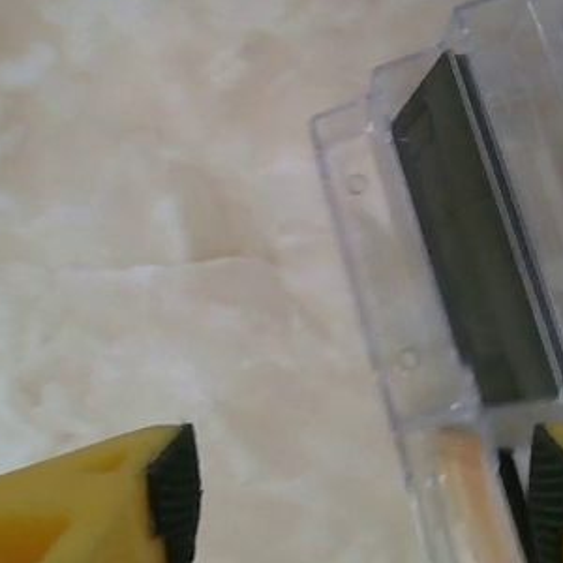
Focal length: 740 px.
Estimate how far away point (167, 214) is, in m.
0.27
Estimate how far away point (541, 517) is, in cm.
9.3
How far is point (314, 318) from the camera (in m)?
0.25
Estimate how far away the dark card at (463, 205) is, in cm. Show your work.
Physical span ≈ 8.6 cm
Endpoints: (422, 81), (527, 400)
Span in the image = √((527 - 422)² + (400 - 81)²) = 336 px
Depth = focal length × physical span / span in the image = 740 × 8.6 / 336 = 18.9 cm
